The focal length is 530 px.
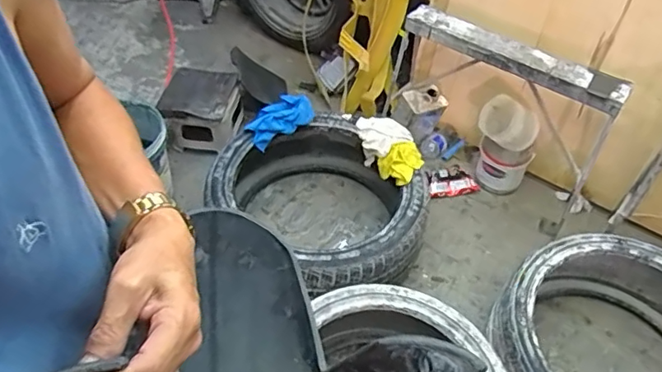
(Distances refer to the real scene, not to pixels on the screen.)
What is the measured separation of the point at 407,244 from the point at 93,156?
1.119 metres

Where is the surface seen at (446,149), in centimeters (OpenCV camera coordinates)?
(42.9, -13.6, 198.4)

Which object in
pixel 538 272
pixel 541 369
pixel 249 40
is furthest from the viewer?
pixel 249 40

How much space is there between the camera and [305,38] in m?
2.208

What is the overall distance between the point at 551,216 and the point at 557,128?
0.982 ft

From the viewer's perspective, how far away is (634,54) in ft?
5.155

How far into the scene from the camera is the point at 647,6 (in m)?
1.494

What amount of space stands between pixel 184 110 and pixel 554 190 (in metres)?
1.318

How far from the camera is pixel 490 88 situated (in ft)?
5.875

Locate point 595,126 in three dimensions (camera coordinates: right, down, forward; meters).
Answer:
(0.809, -0.182, 1.635)

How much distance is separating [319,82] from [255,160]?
46.8 centimetres

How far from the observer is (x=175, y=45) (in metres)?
2.338

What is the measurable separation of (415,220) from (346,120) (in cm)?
44.1

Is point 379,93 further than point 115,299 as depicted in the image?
Yes

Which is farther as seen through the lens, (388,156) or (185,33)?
(185,33)

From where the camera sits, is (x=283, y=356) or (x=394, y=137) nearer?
(x=283, y=356)

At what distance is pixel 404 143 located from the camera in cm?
166.0

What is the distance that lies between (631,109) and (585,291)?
0.570 metres

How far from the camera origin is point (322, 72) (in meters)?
2.208

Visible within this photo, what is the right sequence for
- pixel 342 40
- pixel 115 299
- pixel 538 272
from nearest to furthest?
pixel 115 299
pixel 538 272
pixel 342 40

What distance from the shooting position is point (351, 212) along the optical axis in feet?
5.943

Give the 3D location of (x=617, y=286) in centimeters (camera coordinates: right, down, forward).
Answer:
(84.8, 29.9, 158.6)

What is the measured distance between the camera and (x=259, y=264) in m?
0.510
